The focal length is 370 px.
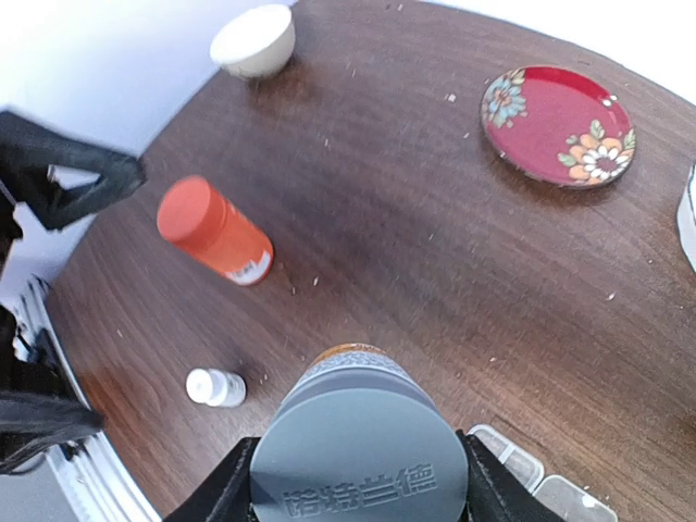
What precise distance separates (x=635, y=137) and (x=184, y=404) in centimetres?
52.1

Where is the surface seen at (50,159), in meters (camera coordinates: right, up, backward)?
(-0.119, 0.039, -0.108)

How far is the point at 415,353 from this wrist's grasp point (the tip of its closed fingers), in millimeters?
190

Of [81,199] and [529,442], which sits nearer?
[81,199]

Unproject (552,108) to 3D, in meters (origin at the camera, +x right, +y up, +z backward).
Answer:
(0.202, 0.151, -0.315)

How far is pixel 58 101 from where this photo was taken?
1.198 feet

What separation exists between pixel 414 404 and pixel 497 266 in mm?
234

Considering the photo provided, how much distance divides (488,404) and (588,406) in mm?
80

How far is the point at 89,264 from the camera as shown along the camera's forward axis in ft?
1.36

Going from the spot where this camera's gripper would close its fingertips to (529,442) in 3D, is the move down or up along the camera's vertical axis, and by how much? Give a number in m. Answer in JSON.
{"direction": "down", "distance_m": 0.081}

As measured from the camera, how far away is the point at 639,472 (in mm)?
190

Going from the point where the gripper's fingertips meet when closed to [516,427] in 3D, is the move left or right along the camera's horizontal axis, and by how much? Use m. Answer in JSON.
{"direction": "right", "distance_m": 0.118}

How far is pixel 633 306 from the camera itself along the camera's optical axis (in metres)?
0.24

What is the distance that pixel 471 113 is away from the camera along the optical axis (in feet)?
1.13

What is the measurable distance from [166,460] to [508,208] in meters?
0.40

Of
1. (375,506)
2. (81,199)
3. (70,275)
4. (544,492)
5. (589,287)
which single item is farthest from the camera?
(70,275)

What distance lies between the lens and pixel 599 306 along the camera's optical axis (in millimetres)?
248

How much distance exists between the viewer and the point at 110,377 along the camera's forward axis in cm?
34.0

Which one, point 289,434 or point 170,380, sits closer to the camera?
point 289,434

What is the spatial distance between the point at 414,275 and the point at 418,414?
22.8 cm

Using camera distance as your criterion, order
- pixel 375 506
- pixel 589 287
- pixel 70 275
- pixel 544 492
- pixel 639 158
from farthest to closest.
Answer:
pixel 70 275 > pixel 639 158 > pixel 589 287 > pixel 544 492 > pixel 375 506

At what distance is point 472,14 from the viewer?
0.41 meters

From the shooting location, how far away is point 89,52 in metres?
0.37

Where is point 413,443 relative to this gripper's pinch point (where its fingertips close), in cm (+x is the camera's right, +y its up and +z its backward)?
(1.2, 1.4, 1.9)

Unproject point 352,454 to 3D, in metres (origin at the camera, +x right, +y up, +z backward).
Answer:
(0.000, -0.043, -0.073)

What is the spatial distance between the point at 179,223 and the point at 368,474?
22.6cm
